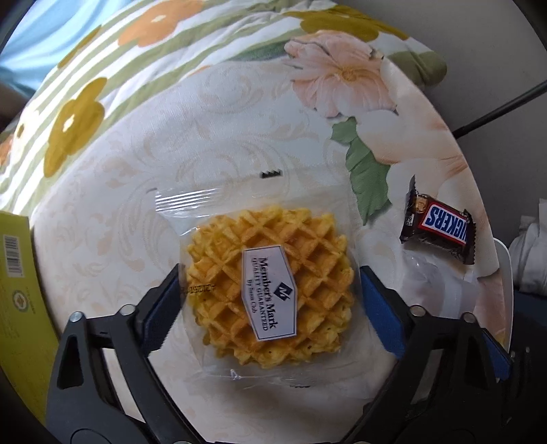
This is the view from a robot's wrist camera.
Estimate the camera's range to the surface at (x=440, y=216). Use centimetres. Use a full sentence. From the viewpoint of this photo, the surface at (x=440, y=216) is 9.5 centimetres away.
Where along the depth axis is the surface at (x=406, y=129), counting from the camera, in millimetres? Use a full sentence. In this image, the depth of the surface at (x=406, y=129) is roughly 118 millimetres.
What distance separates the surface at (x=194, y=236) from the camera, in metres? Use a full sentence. The surface at (x=194, y=236) lies at roughly 0.099 metres from the camera.
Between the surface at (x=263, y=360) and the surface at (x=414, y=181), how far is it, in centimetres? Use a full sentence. A string stretched from the surface at (x=414, y=181) to the surface at (x=263, y=360) would measure 12.4 centimetres.
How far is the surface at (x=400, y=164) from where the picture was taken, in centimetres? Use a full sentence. Along the camera's viewing axis, the surface at (x=400, y=164) is 11.5 centimetres out.
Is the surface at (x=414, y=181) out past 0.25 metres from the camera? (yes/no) No
